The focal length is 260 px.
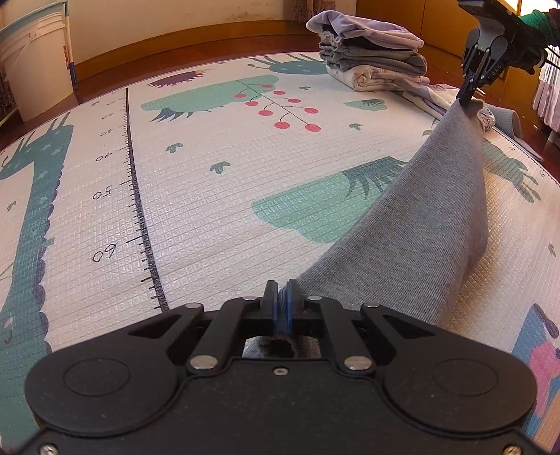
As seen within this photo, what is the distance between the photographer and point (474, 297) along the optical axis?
0.611 feet

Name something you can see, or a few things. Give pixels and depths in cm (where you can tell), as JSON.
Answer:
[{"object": "white bucket", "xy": [35, 67]}, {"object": "grey knit garment", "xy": [420, 224], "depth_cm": 19.0}]

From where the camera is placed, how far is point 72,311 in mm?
167

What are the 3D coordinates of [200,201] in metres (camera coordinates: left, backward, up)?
(0.084, -0.260, 0.025)

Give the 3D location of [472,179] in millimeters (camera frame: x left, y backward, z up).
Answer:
(-201, -217, 49)

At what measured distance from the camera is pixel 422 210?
0.199 m

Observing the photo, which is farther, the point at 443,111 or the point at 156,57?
the point at 156,57

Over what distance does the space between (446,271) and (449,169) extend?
0.127 metres

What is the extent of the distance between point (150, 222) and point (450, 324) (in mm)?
293

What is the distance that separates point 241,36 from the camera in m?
1.156

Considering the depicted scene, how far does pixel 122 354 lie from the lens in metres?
0.055

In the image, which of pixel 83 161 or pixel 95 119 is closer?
pixel 83 161

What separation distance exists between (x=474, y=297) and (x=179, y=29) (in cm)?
151.4

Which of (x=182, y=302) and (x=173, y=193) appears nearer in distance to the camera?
(x=182, y=302)

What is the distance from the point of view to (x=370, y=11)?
1.202 m

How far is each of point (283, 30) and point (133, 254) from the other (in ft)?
5.121

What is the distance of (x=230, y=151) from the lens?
32.3cm

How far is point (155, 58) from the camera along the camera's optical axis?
888 millimetres
